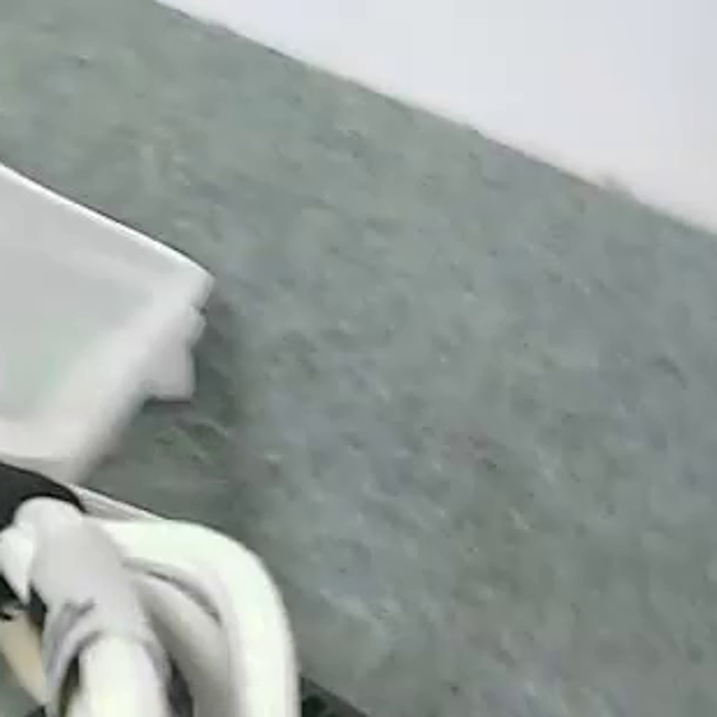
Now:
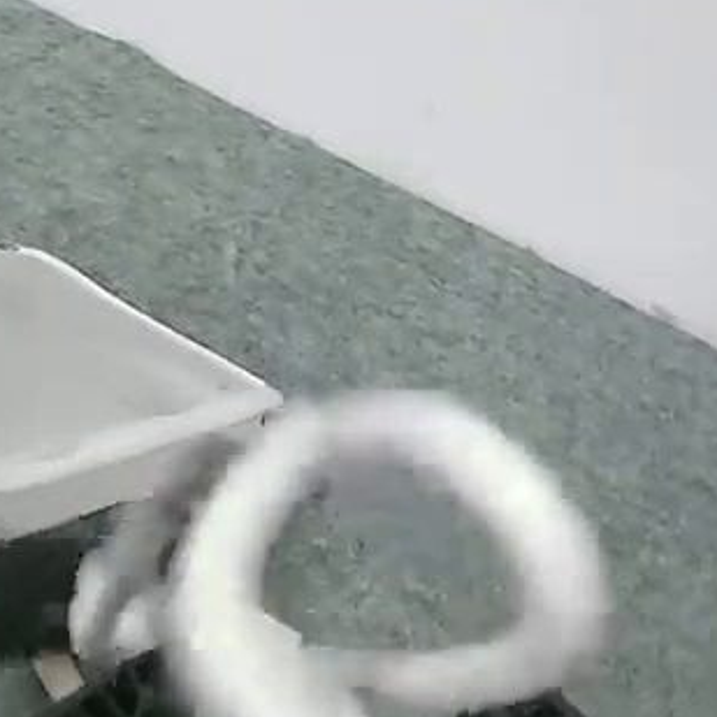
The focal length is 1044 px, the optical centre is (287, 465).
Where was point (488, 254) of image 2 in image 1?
[427, 135]
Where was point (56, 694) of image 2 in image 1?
[10, 653]
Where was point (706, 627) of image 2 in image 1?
[677, 510]
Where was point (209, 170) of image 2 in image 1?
[126, 68]
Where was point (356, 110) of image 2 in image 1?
out of view
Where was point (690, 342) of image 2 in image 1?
[646, 214]
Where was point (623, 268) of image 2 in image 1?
[571, 140]
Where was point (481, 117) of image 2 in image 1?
out of view
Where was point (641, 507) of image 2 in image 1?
[605, 391]
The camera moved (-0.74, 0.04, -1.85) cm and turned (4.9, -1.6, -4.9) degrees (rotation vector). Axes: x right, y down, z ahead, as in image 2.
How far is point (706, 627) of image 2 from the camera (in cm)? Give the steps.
Match in image 1: (677, 510)
Lens distortion: small
With the camera's turn undone = (677, 510) rotated by (-4.9, 1.6, 4.9) degrees = (705, 636)
Disparity in y = 636 − 627 = 9 px, too small to triangulate
Depth by eye ≈ 37.7 cm
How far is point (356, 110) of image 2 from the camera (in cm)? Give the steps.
Match in image 1: out of view, so can't triangulate
Depth by eye ≈ 51.3 cm
